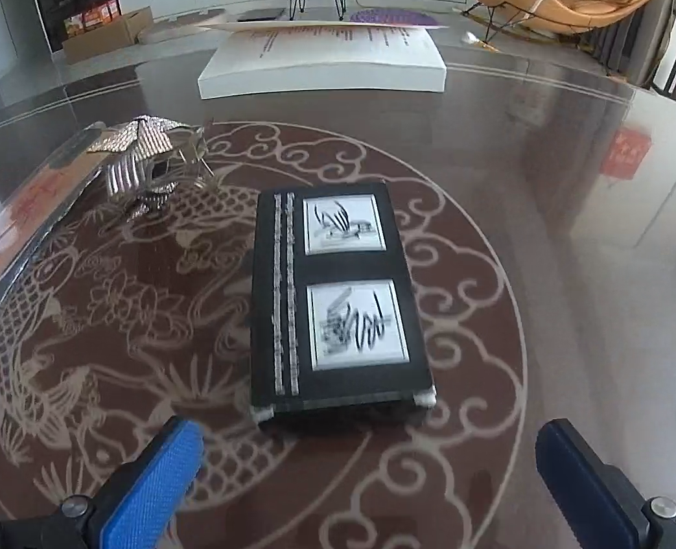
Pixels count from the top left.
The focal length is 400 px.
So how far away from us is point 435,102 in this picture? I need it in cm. roughly 28cm
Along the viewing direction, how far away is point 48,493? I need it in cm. roughly 12cm
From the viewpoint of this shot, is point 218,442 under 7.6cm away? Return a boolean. false
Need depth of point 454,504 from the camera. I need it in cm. roughly 12cm
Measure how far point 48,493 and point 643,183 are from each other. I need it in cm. roughly 40cm
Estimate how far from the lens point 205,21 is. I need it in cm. roughly 201cm
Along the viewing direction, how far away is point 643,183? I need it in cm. roughly 23cm
